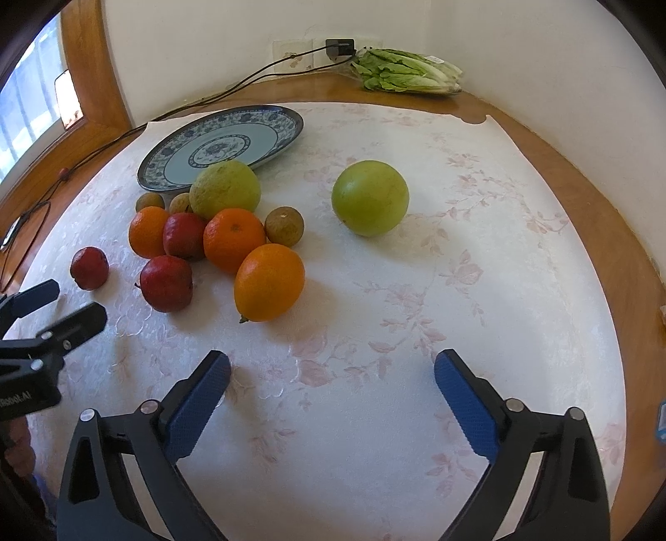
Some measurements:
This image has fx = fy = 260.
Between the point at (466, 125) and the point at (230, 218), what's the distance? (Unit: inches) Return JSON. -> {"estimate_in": 13.3}
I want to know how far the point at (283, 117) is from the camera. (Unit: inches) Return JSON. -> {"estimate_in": 9.4}
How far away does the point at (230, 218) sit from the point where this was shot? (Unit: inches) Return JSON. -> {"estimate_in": 5.0}
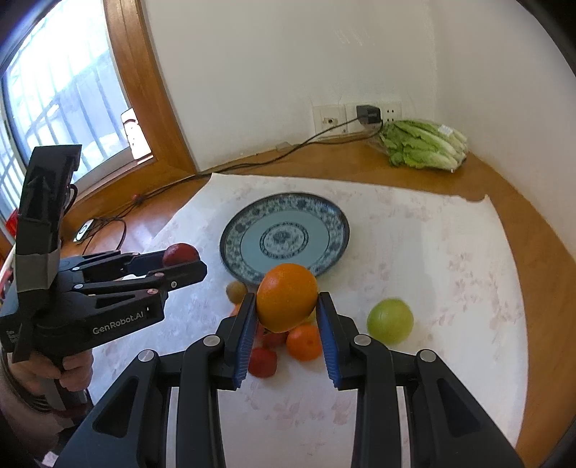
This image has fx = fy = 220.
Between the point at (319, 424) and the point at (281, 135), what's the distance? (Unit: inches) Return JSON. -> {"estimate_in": 22.8}
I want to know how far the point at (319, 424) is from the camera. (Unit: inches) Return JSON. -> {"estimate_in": 5.9}
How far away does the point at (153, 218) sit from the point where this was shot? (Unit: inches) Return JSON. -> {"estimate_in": 17.2}
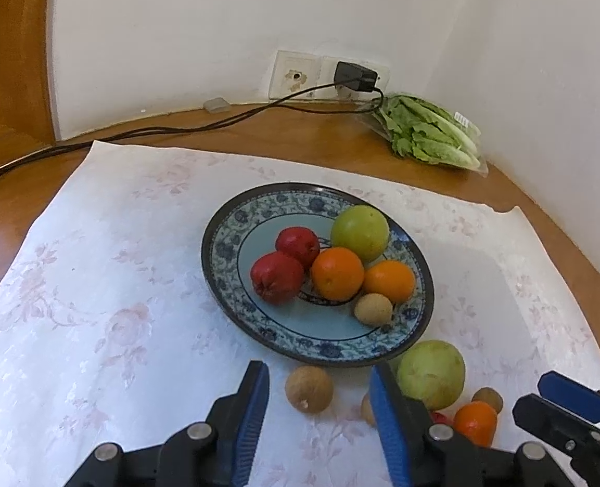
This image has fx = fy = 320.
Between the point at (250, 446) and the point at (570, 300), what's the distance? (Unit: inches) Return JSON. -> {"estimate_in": 16.5}
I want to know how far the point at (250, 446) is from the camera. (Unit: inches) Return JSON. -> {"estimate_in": 3.1}
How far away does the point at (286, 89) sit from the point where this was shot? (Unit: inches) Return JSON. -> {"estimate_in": 19.2}
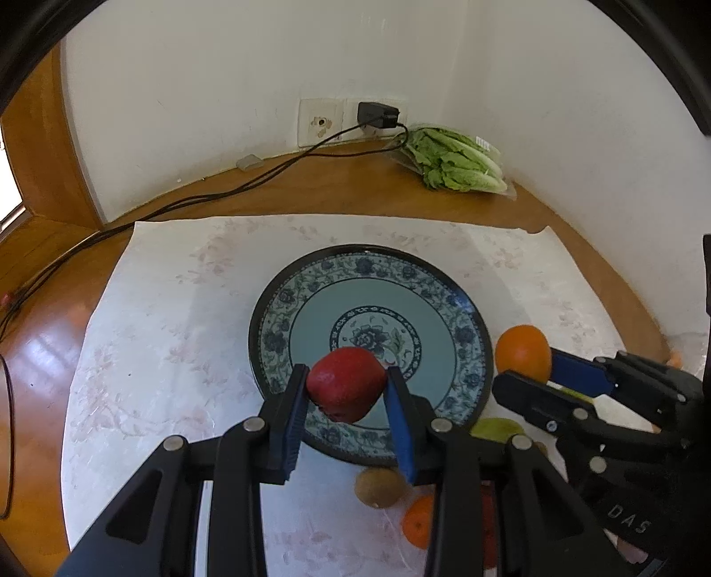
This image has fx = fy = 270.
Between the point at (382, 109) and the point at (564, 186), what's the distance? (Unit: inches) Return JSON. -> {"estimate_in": 16.4}
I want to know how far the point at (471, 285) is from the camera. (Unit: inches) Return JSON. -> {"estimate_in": 9.8}
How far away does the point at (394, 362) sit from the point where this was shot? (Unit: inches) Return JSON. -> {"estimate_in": 7.3}
